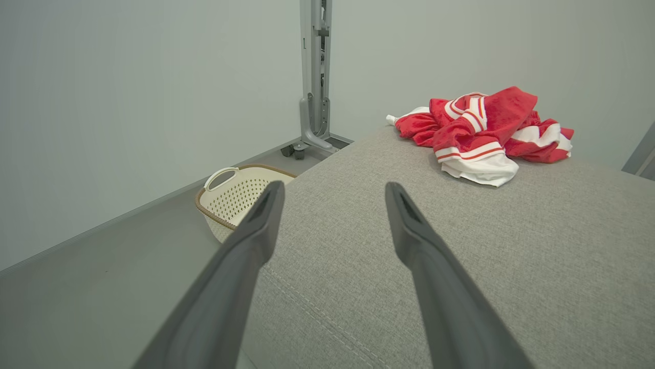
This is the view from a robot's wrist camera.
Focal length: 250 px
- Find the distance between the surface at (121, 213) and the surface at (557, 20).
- Approximately 1.220 meters.
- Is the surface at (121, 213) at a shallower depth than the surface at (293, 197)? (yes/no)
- No.
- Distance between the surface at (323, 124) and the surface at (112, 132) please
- Approximately 0.749 meters.
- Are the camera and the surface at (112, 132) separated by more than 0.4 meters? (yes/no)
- Yes.
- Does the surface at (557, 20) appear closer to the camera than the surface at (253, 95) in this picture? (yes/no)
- Yes.
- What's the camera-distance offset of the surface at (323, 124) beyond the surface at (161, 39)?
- Approximately 0.532 meters.
